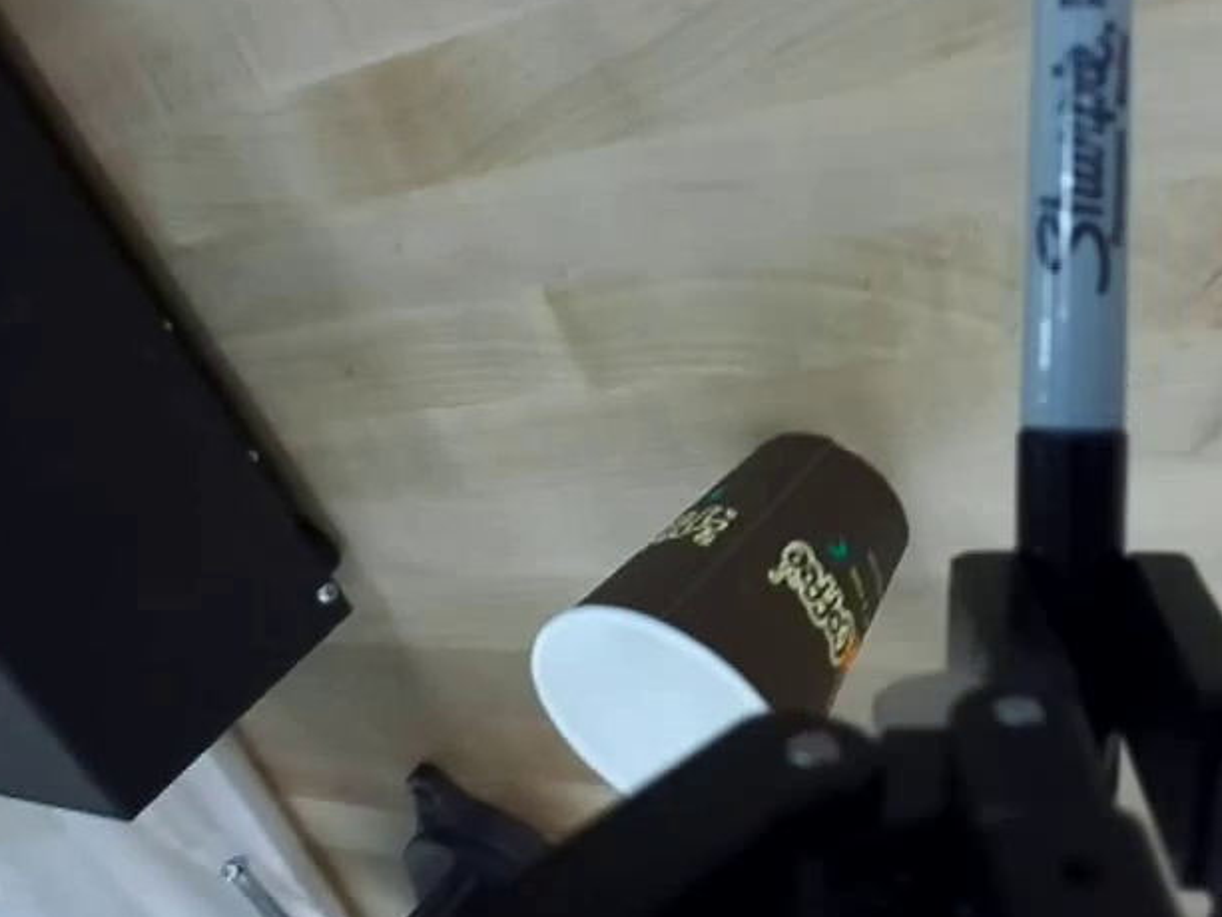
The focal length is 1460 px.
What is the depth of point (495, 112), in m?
0.460
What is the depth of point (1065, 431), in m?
0.163
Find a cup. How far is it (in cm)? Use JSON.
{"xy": [714, 634], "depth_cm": 39.6}
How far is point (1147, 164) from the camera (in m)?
0.363
